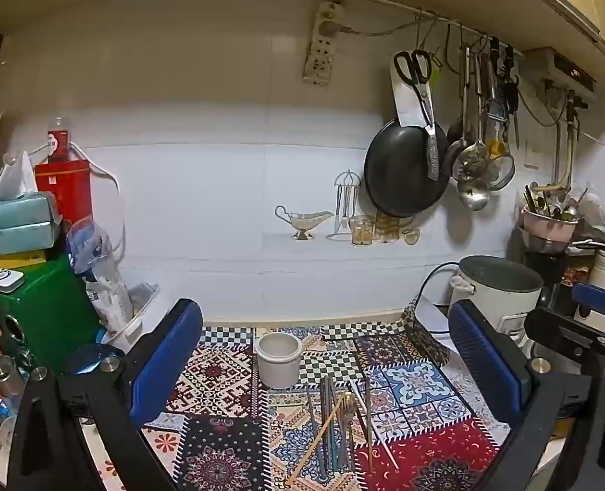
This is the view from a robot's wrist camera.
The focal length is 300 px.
Seen from the camera, the spot at (283,443) lies at a depth of 16 inches.
A string stretched from the spot at (540,196) to the spot at (106,104) would measure 45 inches.
The spot at (274,167) and the spot at (230,281) are 11 inches apart.
From the viewpoint of this photo, the spot at (540,196) is 24 inches away.
The distance between the lens and the spot at (274,167) is 24 inches.
The camera depth at the spot at (119,227) is 24 inches.
